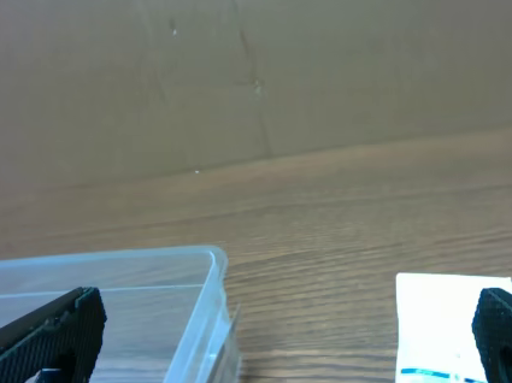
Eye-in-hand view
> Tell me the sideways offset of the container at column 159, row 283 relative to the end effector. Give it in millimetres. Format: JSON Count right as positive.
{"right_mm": -97}
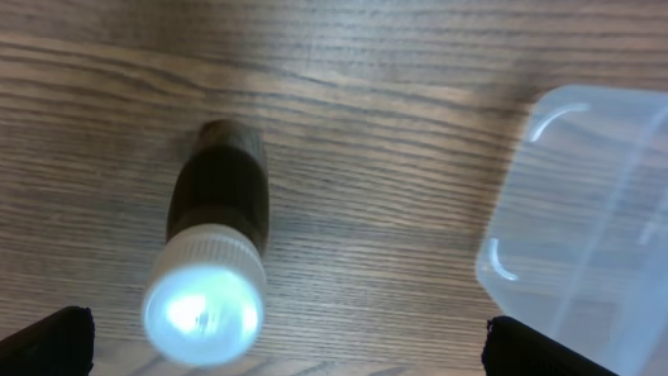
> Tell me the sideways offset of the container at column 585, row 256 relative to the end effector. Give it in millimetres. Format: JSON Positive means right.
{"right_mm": 168}
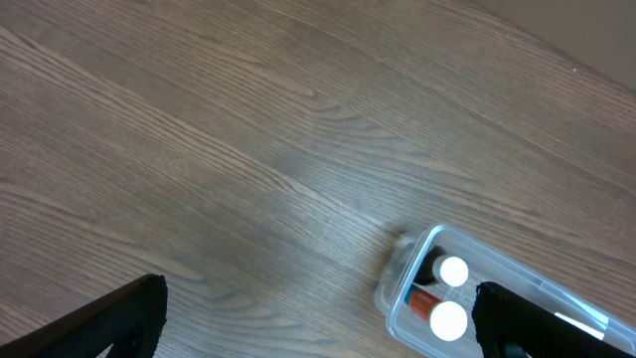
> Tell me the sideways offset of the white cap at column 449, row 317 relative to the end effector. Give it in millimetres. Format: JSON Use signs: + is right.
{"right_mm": 120}
